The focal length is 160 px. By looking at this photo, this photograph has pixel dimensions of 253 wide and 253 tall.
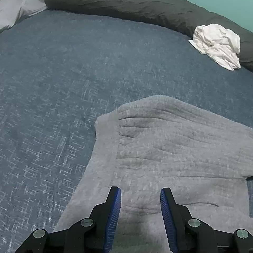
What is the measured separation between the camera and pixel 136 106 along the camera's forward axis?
0.268 meters

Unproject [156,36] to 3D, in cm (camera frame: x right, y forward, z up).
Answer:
(11.6, 60.5, 38.7)

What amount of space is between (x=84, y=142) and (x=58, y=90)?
0.457ft

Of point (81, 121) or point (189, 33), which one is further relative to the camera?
point (189, 33)

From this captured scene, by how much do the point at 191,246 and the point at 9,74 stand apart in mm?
470

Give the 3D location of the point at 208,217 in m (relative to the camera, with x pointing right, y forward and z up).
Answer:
(0.130, 0.207, -0.144)

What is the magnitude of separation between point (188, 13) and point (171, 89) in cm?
55.3

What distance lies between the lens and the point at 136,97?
13.73 inches

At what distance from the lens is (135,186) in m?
0.189

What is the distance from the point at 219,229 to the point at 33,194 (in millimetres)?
298

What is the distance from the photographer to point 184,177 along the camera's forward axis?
0.212 m

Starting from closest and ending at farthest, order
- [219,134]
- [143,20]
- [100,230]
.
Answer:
1. [100,230]
2. [219,134]
3. [143,20]

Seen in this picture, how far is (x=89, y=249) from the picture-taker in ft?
0.191

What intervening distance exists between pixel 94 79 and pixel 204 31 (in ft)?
2.009

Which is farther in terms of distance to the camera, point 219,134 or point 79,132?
point 219,134

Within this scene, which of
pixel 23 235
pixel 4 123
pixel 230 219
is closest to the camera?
pixel 23 235

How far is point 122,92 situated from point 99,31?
0.355 metres

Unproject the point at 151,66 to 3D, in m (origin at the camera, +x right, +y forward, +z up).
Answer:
(0.067, 0.443, 0.172)

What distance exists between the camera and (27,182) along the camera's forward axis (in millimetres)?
198

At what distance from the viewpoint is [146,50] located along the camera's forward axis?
0.505 meters

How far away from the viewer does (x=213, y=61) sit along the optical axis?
613mm

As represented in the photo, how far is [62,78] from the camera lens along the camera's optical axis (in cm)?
34.2

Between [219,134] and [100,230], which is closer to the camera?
[100,230]
